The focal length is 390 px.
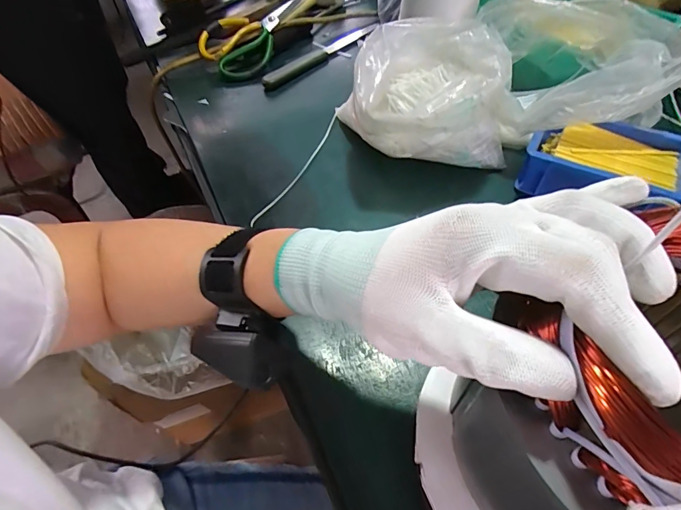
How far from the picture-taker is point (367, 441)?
0.298 m

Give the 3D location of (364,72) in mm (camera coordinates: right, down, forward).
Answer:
(24, -186, 401)

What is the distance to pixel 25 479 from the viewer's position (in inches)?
8.12

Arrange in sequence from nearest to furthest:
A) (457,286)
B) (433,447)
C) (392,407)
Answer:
(457,286) < (433,447) < (392,407)

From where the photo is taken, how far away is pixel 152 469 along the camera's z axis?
0.437 m

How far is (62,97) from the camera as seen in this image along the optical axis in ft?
3.658

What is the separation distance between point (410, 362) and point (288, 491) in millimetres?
234

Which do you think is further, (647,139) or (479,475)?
(647,139)

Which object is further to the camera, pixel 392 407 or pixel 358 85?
pixel 358 85

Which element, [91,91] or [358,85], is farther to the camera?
[91,91]

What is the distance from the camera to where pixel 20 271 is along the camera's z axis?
23.7 cm

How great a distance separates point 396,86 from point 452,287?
331 mm

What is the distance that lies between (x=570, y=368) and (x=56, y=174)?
1.090 metres

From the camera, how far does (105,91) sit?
3.625ft

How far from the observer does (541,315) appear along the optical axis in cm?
16.2

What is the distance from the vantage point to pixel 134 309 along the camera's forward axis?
293 mm

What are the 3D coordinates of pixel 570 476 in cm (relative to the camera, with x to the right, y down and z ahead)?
(8.8, 8.5, 15.1)

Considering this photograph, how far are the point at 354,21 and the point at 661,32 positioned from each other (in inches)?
16.84

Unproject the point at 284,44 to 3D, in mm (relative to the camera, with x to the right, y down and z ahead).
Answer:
(-86, -327, 613)

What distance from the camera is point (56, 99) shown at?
111.9cm

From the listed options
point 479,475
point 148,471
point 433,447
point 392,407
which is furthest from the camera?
point 148,471

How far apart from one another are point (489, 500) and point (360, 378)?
124 mm

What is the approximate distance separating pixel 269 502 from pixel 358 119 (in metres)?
0.416
